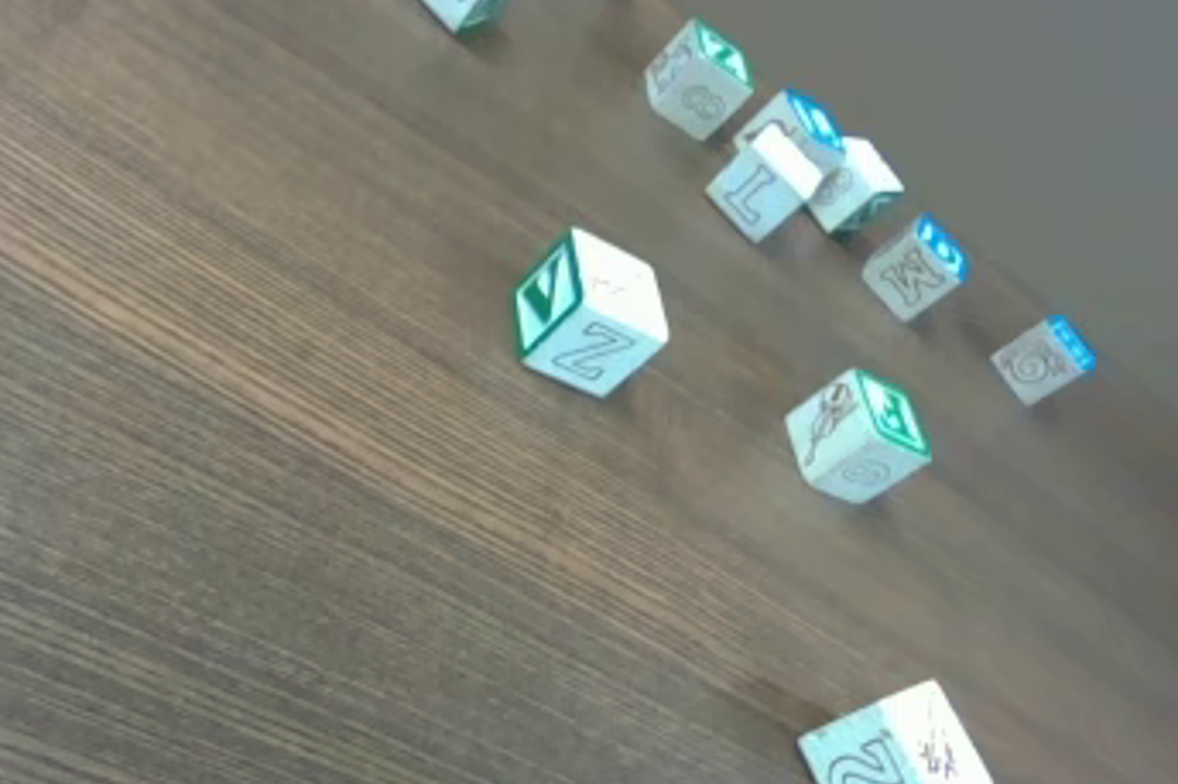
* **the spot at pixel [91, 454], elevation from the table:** 0 mm
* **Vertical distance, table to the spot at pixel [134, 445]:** 0 mm
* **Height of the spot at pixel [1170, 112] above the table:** 109 mm
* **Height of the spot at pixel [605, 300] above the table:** 30 mm
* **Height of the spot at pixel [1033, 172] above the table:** 48 mm
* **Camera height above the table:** 179 mm
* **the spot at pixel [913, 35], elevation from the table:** 59 mm
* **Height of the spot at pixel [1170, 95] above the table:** 115 mm
